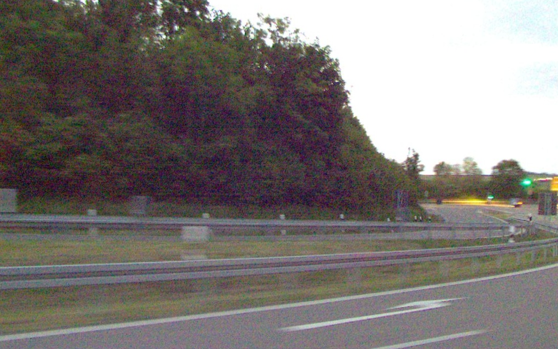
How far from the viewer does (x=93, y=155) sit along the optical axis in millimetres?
26125

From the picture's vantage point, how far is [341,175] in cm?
3750

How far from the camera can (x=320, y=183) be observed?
3578 cm

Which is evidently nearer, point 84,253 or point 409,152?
point 84,253

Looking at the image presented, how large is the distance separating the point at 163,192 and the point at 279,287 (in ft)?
54.8

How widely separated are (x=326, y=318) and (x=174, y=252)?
17.6 ft

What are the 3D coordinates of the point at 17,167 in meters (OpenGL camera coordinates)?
(-11.69, 0.28, -23.90)

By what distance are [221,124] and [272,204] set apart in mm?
6175

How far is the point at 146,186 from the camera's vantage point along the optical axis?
90.1ft

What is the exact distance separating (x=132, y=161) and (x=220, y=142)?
5064 mm

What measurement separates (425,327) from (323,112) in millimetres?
27841

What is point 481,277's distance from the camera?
14.6m

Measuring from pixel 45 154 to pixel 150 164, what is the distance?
4.93 metres

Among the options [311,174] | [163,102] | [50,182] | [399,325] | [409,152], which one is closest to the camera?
[399,325]

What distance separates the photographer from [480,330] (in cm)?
747

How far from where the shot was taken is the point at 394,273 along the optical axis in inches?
619

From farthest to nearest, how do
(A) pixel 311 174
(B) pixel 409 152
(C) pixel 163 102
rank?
(B) pixel 409 152 > (A) pixel 311 174 > (C) pixel 163 102

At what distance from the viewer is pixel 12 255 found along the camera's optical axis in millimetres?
10565

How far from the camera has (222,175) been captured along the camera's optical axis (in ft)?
97.5

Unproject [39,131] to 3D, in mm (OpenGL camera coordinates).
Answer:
(-10844, 1853, -24267)

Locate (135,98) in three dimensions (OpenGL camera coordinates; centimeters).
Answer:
(-863, 431, -3258)

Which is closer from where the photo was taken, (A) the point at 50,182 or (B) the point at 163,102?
(A) the point at 50,182

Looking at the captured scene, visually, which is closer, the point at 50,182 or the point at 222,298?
the point at 222,298
